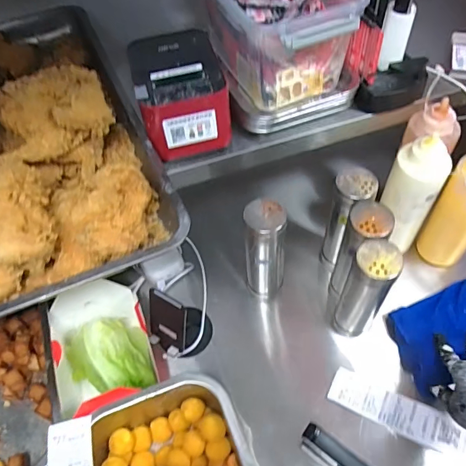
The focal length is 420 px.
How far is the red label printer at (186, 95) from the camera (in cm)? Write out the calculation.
Endpoints: (167, 33), (195, 155)
Real size ≈ 17.9 cm
Apparent size = √((195 − 167)² + (155 − 33)²) = 125 px
Distance from the camera = focal length × real size ÷ apparent size = 420 × 17.9 ÷ 125 = 60.1 cm
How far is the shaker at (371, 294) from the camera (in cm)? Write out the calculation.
Endpoints: (387, 240), (347, 337)
Real size ≈ 15.7 cm
Apparent size = √((387 − 347)² + (337 − 240)²) = 105 px
Distance from the camera = focal length × real size ÷ apparent size = 420 × 15.7 ÷ 105 = 62.8 cm
